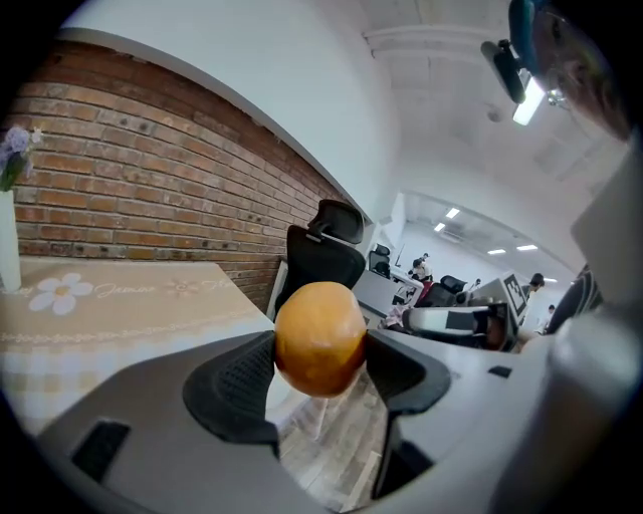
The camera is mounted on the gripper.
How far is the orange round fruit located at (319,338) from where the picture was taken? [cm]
~7.8cm
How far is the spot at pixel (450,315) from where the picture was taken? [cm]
~12.8cm
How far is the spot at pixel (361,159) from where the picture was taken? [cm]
~130.6cm
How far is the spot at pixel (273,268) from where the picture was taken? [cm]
~112.0cm
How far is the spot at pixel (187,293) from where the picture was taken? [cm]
~34.3cm
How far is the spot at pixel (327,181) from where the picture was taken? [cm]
~123.0cm
